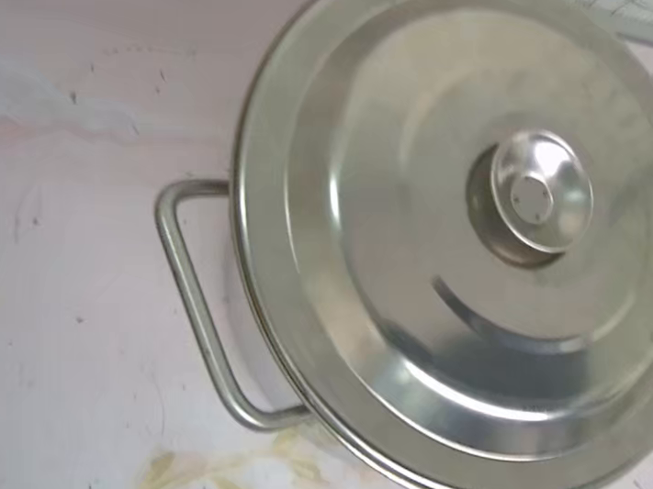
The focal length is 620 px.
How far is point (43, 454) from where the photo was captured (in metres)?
0.396

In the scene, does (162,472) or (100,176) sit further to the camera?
(100,176)

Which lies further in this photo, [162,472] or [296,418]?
[162,472]

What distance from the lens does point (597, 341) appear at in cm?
27.2

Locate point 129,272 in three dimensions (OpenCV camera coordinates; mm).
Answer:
(-109, 16, 427)

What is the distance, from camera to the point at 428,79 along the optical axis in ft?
0.968

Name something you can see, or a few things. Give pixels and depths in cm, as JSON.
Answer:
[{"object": "lid", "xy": [474, 249], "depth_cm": 27.1}]

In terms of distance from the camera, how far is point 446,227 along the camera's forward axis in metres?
0.272

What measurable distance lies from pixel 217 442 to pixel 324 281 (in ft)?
0.608

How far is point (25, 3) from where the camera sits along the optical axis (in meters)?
0.456

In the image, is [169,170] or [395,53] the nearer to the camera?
[395,53]

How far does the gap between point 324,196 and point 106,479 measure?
220 mm

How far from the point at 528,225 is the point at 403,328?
0.243ft

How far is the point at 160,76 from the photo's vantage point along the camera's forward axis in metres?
0.462

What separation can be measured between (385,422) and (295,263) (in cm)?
7.1

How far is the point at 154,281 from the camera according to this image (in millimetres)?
428

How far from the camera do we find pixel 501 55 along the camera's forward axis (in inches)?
12.11

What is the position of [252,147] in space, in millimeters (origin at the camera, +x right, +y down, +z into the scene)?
(-27, -37, 278)
